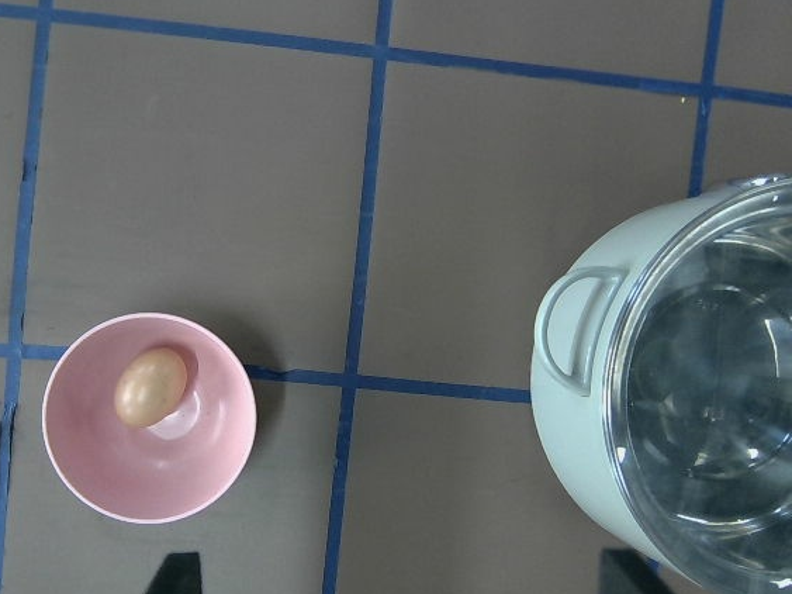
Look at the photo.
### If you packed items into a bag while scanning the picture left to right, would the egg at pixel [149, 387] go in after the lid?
No.

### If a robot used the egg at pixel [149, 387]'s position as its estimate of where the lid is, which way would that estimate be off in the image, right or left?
Left.

